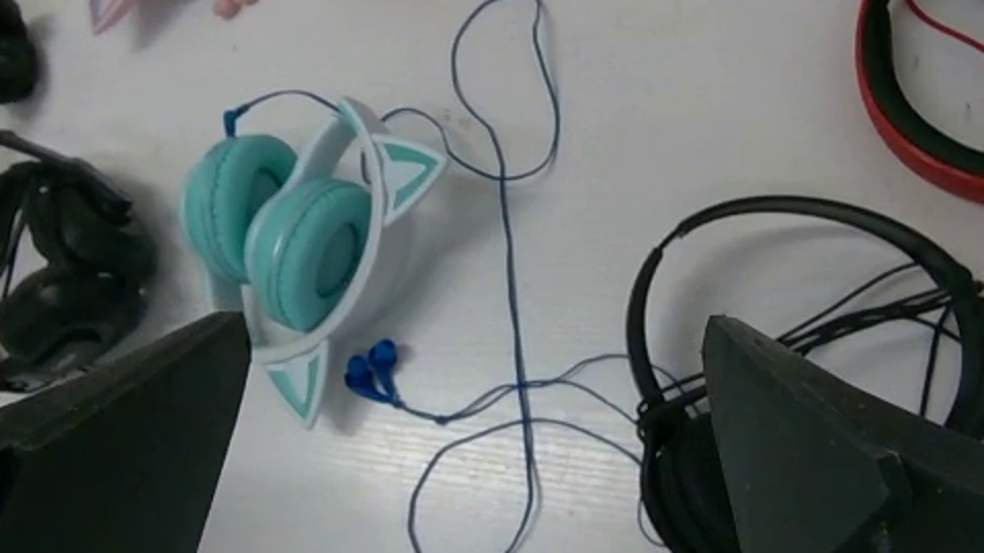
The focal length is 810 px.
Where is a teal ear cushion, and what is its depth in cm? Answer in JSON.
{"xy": [304, 240], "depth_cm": 42.7}
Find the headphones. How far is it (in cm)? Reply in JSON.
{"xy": [70, 310], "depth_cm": 48.6}
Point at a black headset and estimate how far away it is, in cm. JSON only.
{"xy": [681, 484], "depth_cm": 33.0}
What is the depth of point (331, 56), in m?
0.562
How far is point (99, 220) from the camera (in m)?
0.511
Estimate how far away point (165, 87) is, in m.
0.611
